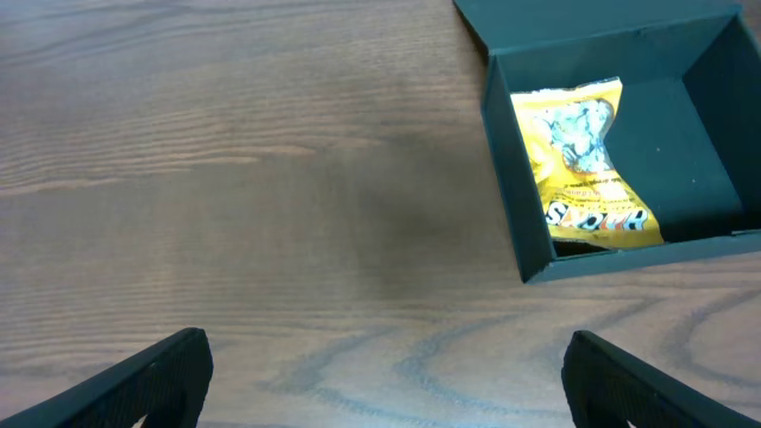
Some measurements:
Relative to the camera, the yellow packet at column 598, row 214 sits at a depth of 30.5cm.
In this image, the yellow packet at column 598, row 214 sits on the gripper's right.
